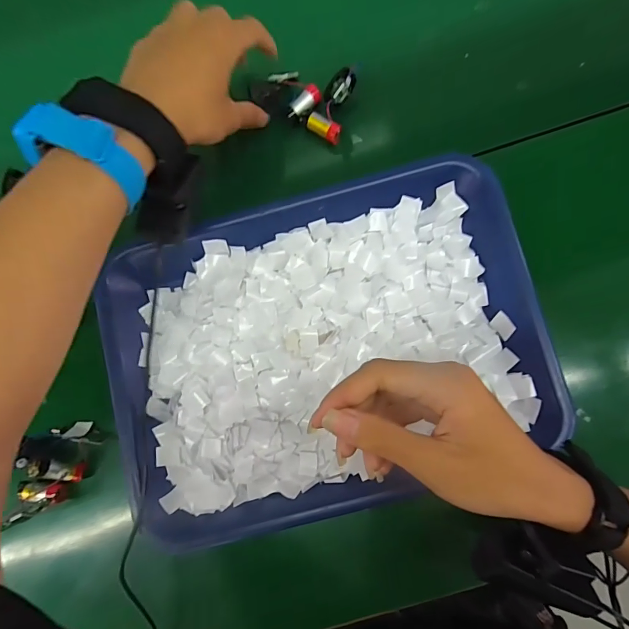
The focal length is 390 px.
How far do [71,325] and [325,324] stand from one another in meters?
0.17

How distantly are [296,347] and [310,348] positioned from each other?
0.44 inches

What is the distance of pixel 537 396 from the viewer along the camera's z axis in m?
0.28

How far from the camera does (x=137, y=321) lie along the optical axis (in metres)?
0.35

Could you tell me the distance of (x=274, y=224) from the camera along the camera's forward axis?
0.35 m

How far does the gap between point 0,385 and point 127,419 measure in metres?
0.13

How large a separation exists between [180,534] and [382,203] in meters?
0.31

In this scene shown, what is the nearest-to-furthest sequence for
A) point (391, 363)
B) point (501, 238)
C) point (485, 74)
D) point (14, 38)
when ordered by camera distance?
1. point (391, 363)
2. point (501, 238)
3. point (485, 74)
4. point (14, 38)

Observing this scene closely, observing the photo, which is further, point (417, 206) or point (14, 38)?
point (14, 38)

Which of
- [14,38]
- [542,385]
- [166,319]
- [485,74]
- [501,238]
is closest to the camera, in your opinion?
[542,385]

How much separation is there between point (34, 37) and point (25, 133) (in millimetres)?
448

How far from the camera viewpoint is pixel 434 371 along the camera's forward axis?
0.20 metres

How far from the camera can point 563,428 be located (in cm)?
26.3

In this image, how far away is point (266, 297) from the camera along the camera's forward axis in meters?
0.34

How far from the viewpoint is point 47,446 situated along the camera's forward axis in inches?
13.21

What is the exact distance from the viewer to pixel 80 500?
1.119ft

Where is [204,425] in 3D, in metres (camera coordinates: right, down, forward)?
(-0.087, 0.090, 0.311)

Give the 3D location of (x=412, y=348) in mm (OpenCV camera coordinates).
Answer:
(80, 29, 310)

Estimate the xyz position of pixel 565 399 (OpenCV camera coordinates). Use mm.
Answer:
(184, 63, 269)

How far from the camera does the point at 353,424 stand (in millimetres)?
193

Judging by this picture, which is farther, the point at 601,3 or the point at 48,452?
the point at 601,3

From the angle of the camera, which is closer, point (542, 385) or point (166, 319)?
point (542, 385)

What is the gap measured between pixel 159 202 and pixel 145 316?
109 mm
